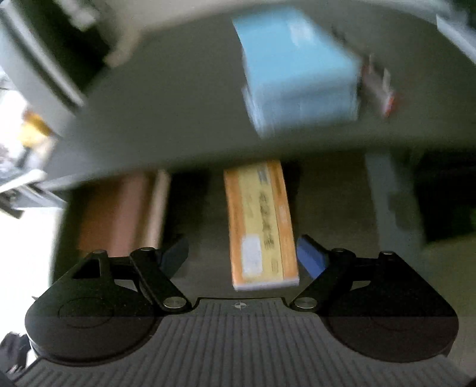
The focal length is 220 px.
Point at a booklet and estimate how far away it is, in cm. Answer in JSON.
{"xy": [260, 226], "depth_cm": 27.4}
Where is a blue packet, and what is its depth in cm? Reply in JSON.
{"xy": [297, 77], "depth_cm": 14.9}
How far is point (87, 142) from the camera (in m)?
0.278
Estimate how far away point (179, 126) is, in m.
0.208
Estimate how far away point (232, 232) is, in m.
0.281
